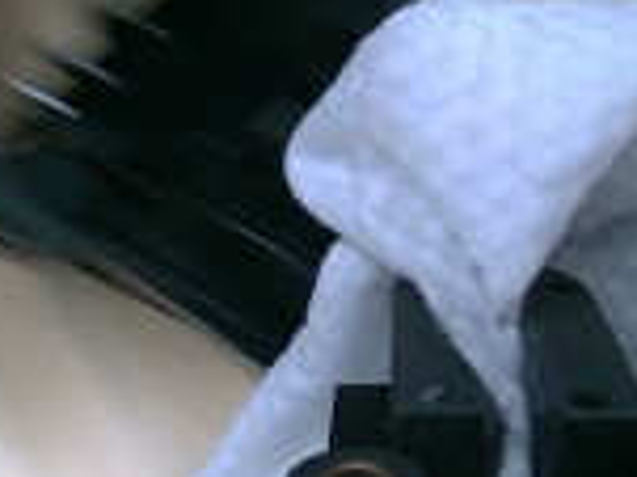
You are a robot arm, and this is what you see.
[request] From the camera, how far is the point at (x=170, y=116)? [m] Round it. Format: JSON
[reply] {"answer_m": 0.15}
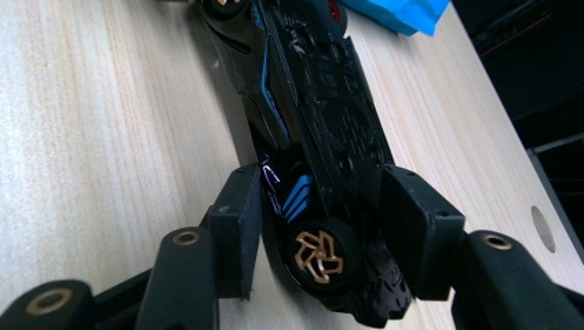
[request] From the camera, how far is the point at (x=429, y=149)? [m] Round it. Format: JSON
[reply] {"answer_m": 0.22}
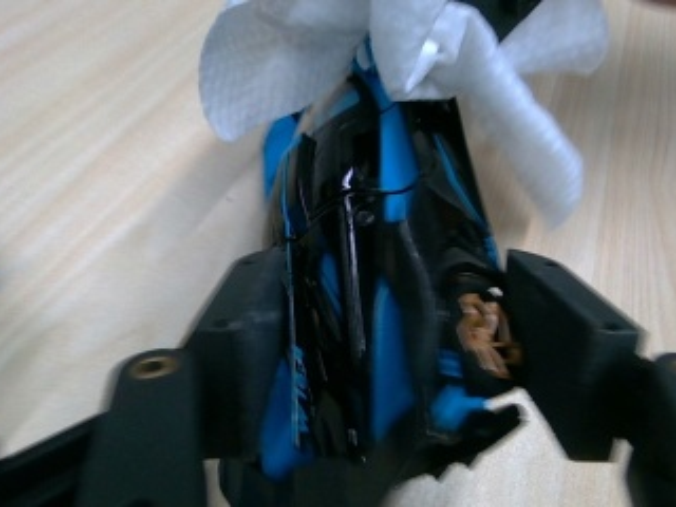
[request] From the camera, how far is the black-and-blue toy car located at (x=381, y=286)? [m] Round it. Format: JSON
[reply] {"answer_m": 0.08}
